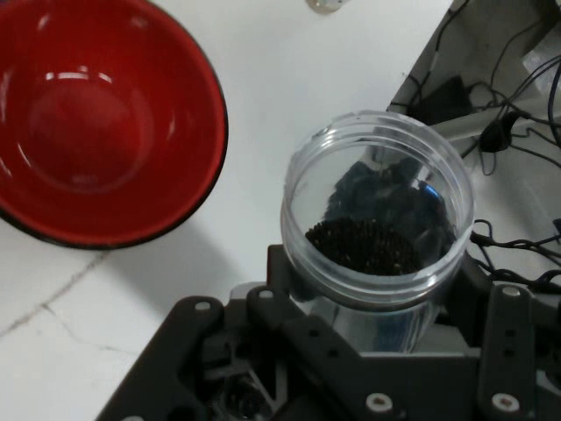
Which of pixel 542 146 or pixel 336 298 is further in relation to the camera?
pixel 542 146

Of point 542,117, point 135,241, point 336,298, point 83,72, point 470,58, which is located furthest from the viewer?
point 470,58

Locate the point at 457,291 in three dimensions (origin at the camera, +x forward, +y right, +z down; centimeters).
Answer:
(17.2, 5.7, 2.6)

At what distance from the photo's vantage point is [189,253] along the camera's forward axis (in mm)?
387

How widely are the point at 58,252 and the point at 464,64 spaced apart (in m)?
1.224

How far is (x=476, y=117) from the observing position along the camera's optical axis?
901 mm

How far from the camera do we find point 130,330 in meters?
0.363

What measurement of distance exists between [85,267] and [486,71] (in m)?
1.284

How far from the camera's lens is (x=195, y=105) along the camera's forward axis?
35.0cm

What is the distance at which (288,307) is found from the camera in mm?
139

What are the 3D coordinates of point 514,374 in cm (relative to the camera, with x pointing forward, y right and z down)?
(10.7, 4.7, 3.3)

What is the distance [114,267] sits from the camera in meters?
0.360

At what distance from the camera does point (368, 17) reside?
0.491 meters

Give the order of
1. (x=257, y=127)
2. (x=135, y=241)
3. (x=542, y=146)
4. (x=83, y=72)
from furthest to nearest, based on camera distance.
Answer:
(x=542, y=146)
(x=257, y=127)
(x=83, y=72)
(x=135, y=241)

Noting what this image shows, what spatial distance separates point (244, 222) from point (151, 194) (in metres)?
0.091

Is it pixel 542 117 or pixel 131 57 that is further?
pixel 542 117

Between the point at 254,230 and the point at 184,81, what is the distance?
0.128 metres

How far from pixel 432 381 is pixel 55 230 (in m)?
0.241

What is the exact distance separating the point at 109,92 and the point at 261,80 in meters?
0.127

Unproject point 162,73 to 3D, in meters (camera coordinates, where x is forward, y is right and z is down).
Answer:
(0.350, -0.078, -0.090)

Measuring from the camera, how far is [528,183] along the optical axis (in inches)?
56.81

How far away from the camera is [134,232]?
311mm
